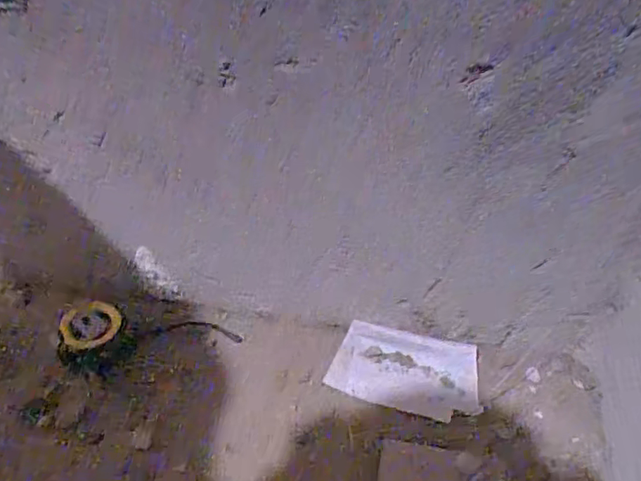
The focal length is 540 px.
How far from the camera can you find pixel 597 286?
18.97 inches

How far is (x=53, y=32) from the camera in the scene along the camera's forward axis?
0.323 m

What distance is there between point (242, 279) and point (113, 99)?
22.6 cm

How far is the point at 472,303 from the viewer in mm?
522

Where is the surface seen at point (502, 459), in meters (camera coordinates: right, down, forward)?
(0.164, 0.196, 0.479)

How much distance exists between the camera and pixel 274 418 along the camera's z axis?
0.505m

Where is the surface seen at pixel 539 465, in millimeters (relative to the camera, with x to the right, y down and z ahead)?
(194, 199, 471)

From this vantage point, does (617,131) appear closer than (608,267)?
Yes

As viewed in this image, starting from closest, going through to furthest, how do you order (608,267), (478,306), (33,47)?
(33,47) < (608,267) < (478,306)

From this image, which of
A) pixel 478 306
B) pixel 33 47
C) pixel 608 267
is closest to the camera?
pixel 33 47

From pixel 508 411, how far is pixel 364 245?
21.0cm

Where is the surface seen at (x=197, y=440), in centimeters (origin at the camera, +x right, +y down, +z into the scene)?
(-11.0, 17.9, 48.7)

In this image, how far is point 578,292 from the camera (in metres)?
0.491

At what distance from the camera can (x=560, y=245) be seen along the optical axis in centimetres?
46.5

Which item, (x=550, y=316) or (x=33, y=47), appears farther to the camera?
(x=550, y=316)

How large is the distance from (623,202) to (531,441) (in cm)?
23.0

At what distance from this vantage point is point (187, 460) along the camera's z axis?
0.476 m

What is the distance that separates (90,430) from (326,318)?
0.775 ft

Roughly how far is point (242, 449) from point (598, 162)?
383 millimetres

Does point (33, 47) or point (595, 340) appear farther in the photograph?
point (595, 340)

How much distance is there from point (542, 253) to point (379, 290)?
0.157m

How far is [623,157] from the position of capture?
1.283ft

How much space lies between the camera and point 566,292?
1.624 ft
